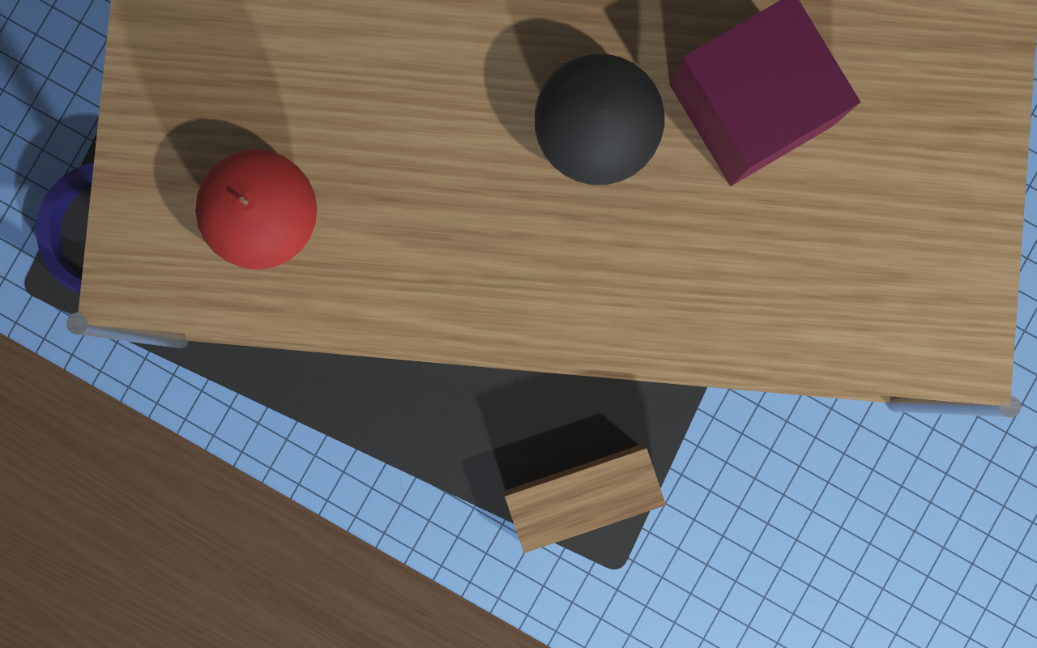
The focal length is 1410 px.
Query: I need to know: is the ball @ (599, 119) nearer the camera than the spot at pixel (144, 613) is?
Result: Yes
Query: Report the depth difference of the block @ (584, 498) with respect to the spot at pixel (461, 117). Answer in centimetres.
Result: 16.1
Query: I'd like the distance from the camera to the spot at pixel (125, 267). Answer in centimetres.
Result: 75.4
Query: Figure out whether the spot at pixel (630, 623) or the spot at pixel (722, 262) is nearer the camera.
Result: spot at pixel (722, 262)
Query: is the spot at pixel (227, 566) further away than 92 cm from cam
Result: Yes
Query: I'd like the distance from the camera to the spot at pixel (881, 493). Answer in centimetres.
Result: 97.7
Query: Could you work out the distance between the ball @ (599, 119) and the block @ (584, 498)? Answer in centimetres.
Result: 31.2
